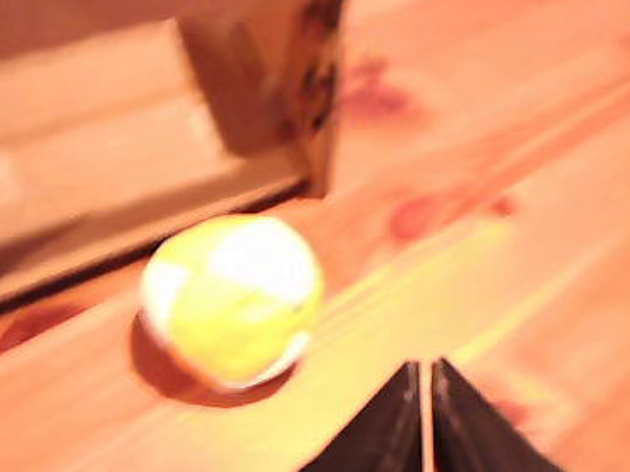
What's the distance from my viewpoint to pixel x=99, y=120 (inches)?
13 inches

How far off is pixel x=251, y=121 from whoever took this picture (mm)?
330 millimetres

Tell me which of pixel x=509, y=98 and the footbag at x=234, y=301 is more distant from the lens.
pixel x=509, y=98

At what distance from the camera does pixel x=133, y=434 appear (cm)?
25 centimetres

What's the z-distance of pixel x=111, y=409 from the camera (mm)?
254 millimetres

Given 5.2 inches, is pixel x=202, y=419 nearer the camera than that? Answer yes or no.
no

